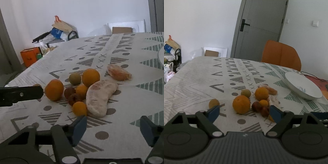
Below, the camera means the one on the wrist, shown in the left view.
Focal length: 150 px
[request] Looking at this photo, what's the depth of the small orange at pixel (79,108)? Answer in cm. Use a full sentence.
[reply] The distance between the lens and the small orange at pixel (79,108) is 23.0 cm.
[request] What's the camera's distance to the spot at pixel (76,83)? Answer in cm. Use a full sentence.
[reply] The range from the camera to the spot at pixel (76,83) is 31.9 cm.
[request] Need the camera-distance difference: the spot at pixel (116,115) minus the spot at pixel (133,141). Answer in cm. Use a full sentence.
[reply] Along the optical axis, the spot at pixel (116,115) lies beyond the spot at pixel (133,141) by 4.7 cm.
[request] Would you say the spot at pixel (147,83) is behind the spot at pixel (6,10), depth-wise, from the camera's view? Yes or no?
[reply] no
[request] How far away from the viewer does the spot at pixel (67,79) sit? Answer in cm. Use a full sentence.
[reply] Along the camera's viewing axis, the spot at pixel (67,79) is 35.5 cm out.
